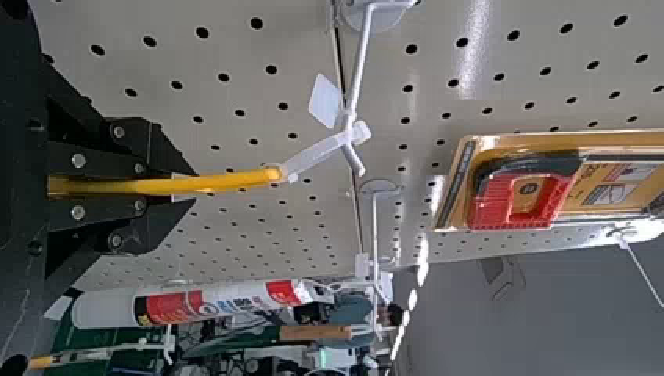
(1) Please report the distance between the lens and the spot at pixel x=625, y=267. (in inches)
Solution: About 87.1 inches.
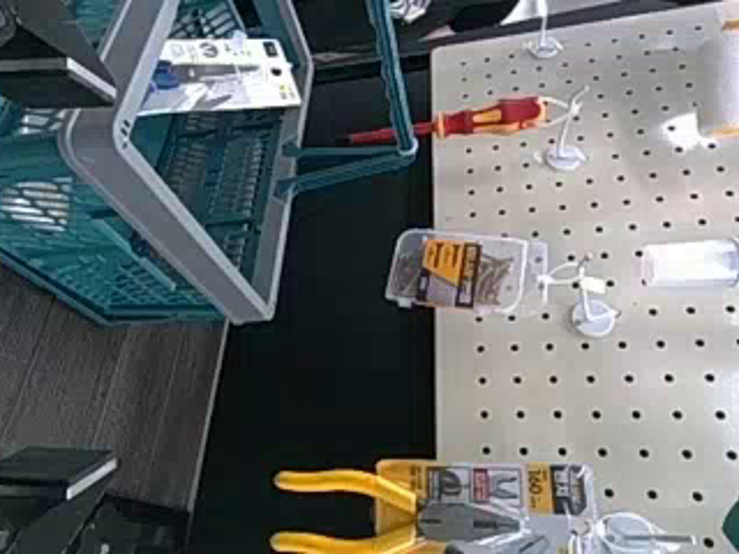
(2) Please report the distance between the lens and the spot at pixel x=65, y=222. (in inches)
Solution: About 12.4 inches.
